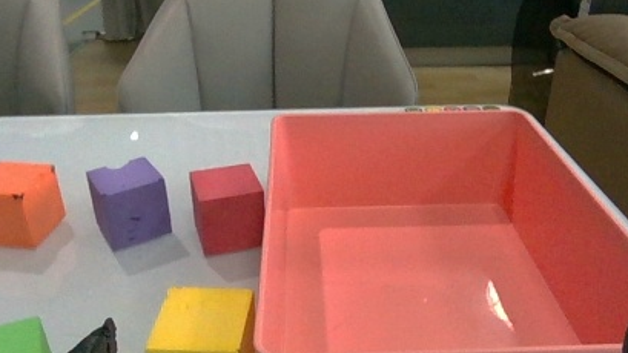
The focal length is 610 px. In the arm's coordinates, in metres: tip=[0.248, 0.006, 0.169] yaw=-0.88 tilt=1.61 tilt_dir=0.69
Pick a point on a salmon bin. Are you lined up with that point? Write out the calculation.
Salmon bin: at (453, 283)
Spot straight below the gripper: below the picture
Gap right in the picture ≈ 0.120 m
Gap up in the picture ≈ 0.354 m
Picture right, in the arm's axes = (cos(yaw), sin(yaw)) = (cos(-0.88), sin(-0.88)) = (0.637, -0.771)
Picture up, in the arm's axes = (-sin(yaw), cos(yaw)) = (0.771, 0.637)
Move = gap right * picture right + gap up * picture up = 0.120 * (0.637, -0.771) + 0.354 * (0.771, 0.637) = (0.349, 0.133) m
Target = tip + move = (0.248, 0.006) + (0.349, 0.133) = (0.597, 0.139) m
Distance to move = sqrt(0.349^2 + 0.133^2) = 0.373 m
Lined up (within 0.02 m)? 0.373 >= 0.02, so no
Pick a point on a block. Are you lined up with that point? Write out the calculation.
Block: at (200, 343)
Spot straight below the gripper: below the picture
Gap right in the picture ≈ -0.073 m
Gap up in the picture ≈ 0.215 m
Picture right, in the arm's axes = (cos(yaw), sin(yaw)) = (cos(-0.88), sin(-0.88)) = (0.637, -0.771)
Picture up, in the arm's axes = (-sin(yaw), cos(yaw)) = (0.771, 0.637)
Move = gap right * picture right + gap up * picture up = -0.073 * (0.637, -0.771) + 0.215 * (0.771, 0.637) = (0.119, 0.193) m
Target = tip + move = (0.248, 0.006) + (0.119, 0.193) = (0.367, 0.199) m
Distance to move = sqrt(0.119^2 + 0.193^2) = 0.227 m
Lined up (within 0.02 m)? 0.227 >= 0.02, so no
